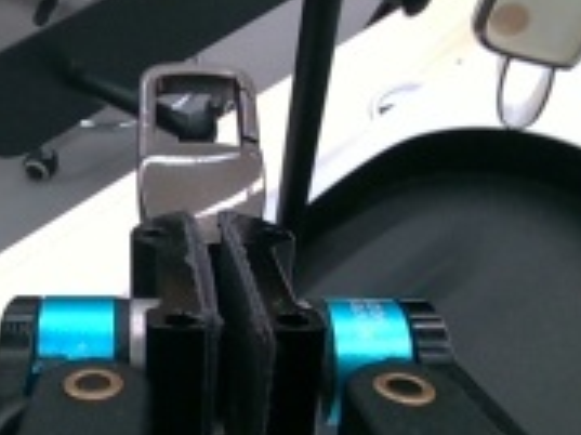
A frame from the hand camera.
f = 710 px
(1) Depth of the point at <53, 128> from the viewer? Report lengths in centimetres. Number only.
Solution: 15
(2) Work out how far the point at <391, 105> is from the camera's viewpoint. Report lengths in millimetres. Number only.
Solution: 466
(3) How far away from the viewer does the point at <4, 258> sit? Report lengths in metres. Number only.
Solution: 0.37
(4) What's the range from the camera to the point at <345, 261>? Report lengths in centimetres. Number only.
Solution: 35
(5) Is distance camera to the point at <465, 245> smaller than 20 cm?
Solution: No.
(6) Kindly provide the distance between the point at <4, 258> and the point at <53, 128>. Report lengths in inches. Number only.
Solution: 10
